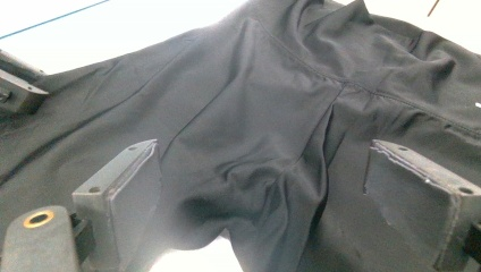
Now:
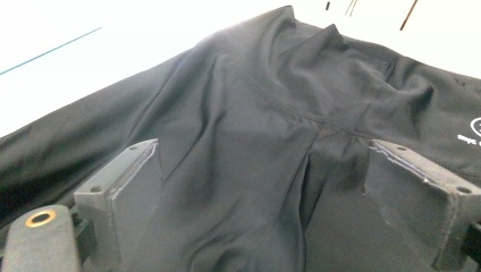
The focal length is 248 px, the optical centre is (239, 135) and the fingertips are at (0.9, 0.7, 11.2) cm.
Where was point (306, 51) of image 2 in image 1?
[333, 22]
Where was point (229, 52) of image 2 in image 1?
[259, 19]
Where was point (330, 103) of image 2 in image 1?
[353, 68]
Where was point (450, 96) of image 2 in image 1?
[471, 70]
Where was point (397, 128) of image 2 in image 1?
[417, 92]
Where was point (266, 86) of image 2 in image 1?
[293, 49]
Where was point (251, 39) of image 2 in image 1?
[280, 9]
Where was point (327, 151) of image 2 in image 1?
[349, 105]
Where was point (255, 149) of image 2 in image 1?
[280, 99]
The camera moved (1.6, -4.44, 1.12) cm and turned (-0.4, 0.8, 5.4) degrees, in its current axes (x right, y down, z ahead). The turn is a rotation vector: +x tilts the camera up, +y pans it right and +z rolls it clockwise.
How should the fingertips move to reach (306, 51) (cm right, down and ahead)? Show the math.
In image 1: (333, 22)
Lens distortion: small
With the camera's turn undone = (333, 22) rotated by (0.4, -0.8, -5.4) degrees = (318, 12)
Disparity in y = 12 - 51 = -39 px
Pixels from centre = 12 - 135 = -123 px
Depth = (focal length * move down - pixels from centre * move ahead) / disparity = (248 * (-4.44) - (-123) * 1.12) / (-39) = (-1101.12 - (-137.76)) / (-39) = -963.36 / (-39) = 24.7 cm
Right of the camera = (x - centre x) * depth / focal length = (306 - 239) * 24.7 / 248 = 6.7 cm
Down from the camera = (y - centre y) * depth / focal length = (51 - 135) * 24.7 / 248 = -8.4 cm
Offset = (right, down, depth) - fingertips = (6.7, -8.4, 24.7) - (0.9, 0.7, 11.2) = (5.8, -9.1, 13.5) cm
Would the fingertips close on that exact spot? no
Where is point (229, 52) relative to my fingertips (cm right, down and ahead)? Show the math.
In image 1: (259, 19)
Lens distortion: small
With the camera's turn undone = (259, 19) rotated by (0.4, -0.8, -5.4) degrees = (244, 16)
Disparity in y = 16 - 52 = -36 px
Pixels from centre = 16 - 135 = -119 px
Depth = (focal length * move down - pixels from centre * move ahead) / disparity = (248 * (-4.44) - (-119) * 1.12) / (-36) = (-1101.12 - (-133.28)) / (-36) = -967.84 / (-36) = 26.9 cm
Right of the camera = (x - centre x) * depth / focal length = (229 - 239) * 26.9 / 248 = -1.1 cm
Down from the camera = (y - centre y) * depth / focal length = (52 - 135) * 26.9 / 248 = -9.0 cm
Offset = (right, down, depth) - fingertips = (-1.1, -9.0, 26.9) - (0.9, 0.7, 11.2) = (-2.0, -9.7, 15.7) cm
Would the fingertips close on that exact spot? no
